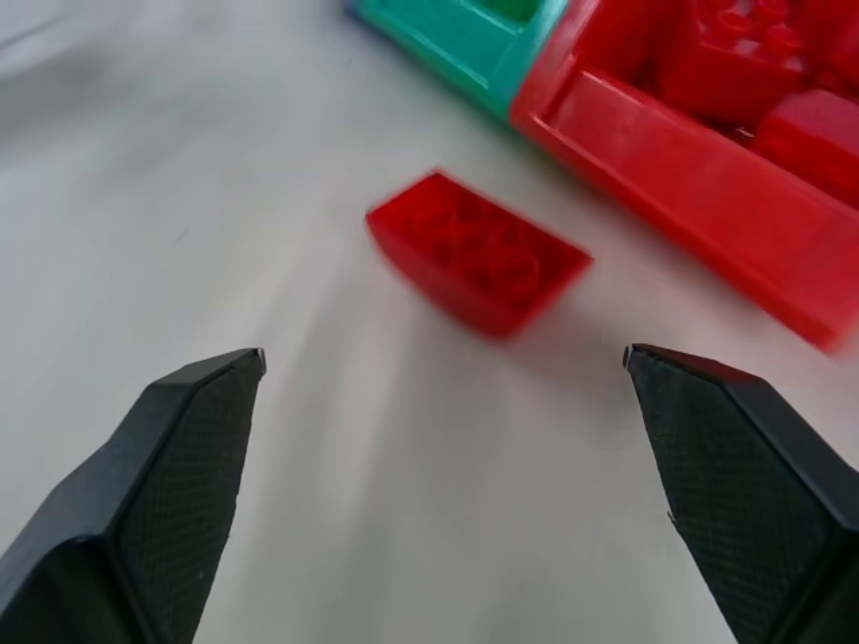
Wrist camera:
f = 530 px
**Is a small red studded plastic brick in the frame? Write 1 for yes and 0 for no.**
1

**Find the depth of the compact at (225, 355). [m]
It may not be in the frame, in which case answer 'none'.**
none

